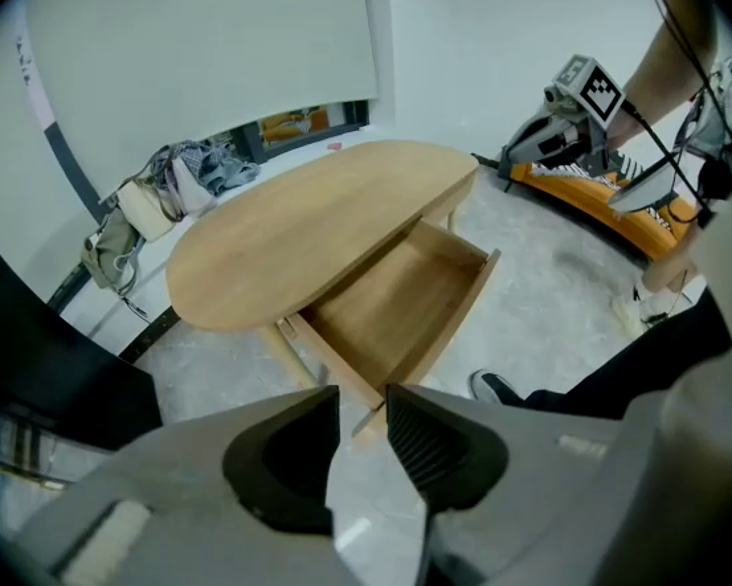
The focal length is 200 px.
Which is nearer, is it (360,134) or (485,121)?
(360,134)

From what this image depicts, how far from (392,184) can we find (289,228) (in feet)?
0.852

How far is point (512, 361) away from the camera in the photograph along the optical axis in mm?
589

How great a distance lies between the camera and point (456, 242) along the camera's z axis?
15.10 inches

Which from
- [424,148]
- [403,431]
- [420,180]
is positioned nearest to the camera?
[403,431]

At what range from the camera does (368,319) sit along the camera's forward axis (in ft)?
1.129

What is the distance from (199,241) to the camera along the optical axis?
1.147 feet

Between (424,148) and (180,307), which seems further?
(424,148)

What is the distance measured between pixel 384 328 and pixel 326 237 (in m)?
0.180

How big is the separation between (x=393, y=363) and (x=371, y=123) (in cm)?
164.1

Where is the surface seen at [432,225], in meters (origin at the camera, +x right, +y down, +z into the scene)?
(0.140, -0.141, 0.396)

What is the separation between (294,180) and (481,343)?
797 mm

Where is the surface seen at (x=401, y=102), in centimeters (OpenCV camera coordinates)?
(26.5, -130.2, 102.9)

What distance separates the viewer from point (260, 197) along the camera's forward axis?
44.9 cm

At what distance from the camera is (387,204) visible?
0.369 metres

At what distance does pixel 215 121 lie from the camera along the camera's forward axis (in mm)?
577

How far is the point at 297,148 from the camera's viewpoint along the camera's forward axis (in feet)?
3.340

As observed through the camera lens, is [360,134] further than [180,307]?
Yes

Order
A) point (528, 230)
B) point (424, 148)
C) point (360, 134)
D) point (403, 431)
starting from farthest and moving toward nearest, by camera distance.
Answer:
point (360, 134) → point (528, 230) → point (424, 148) → point (403, 431)

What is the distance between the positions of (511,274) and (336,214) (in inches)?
33.98

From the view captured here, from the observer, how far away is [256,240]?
327 mm

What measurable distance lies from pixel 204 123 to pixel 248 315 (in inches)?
40.25

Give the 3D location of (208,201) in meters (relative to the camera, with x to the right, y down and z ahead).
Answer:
(-0.594, -0.342, 0.583)
